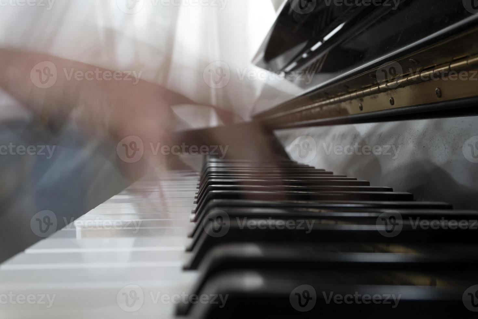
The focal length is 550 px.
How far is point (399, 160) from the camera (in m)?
0.237
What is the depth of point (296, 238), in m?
0.156
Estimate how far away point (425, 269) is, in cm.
14.4
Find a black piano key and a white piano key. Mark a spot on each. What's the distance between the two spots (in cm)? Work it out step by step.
Black piano key: pixel (332, 214), depth: about 17.8 cm
White piano key: pixel (111, 244), depth: about 17.0 cm
Difference in the image plane: about 7.1 cm
Depth difference = 17.8 - 17.0 = 0.8 cm
Distance = sqrt(difference in the image plane^2 + depth difference^2) = sqrt(7.1^2 + 0.8^2) = 7.1 cm
